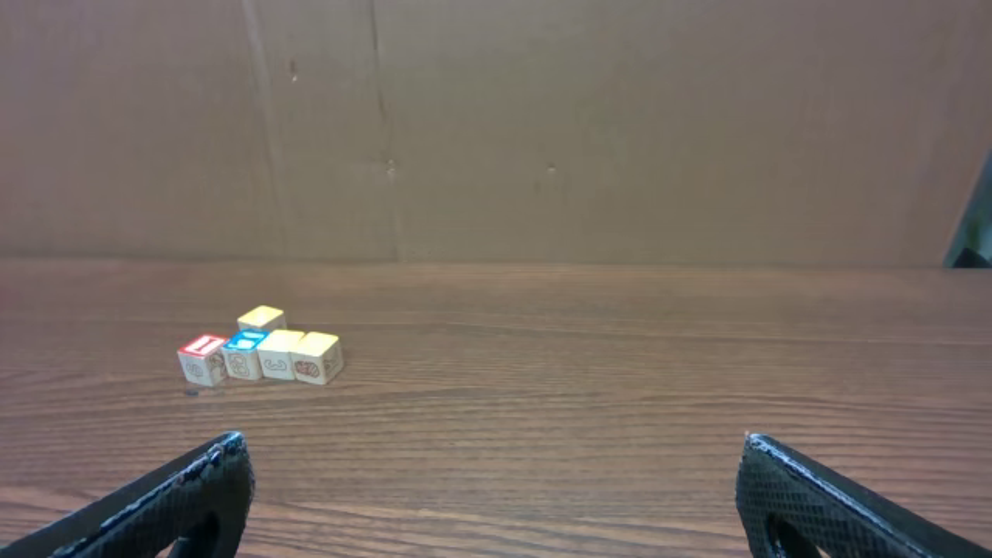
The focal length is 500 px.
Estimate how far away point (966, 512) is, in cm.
29.3
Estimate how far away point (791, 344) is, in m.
0.455
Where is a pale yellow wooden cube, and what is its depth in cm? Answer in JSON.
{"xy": [318, 361], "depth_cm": 41.0}
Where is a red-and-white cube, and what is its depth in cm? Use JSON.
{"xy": [202, 357], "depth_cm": 41.1}
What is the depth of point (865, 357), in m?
0.435
